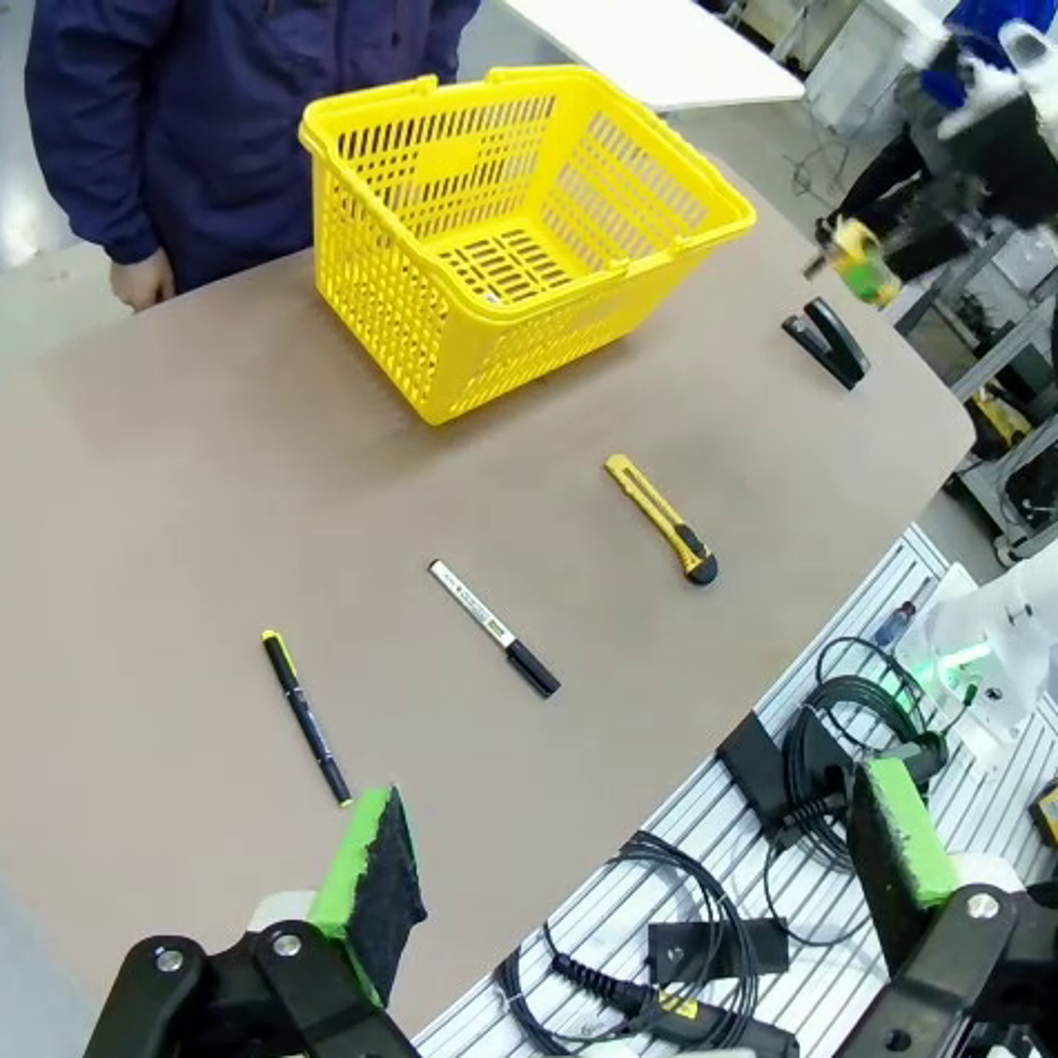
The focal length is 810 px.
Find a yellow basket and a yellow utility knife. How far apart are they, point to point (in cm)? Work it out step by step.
Yellow basket: at (508, 217), depth ≈ 83.8 cm
Yellow utility knife: at (698, 562), depth ≈ 71.2 cm
Difference in the image plane ≈ 41.7 cm
Depth difference = 83.8 − 71.2 = 12.6 cm
Distance = √(difference in the image plane² + depth difference²) = √(41.7² + 12.6²) = 43.6 cm
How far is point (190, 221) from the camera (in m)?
0.765
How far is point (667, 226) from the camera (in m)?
0.757
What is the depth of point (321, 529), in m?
0.600
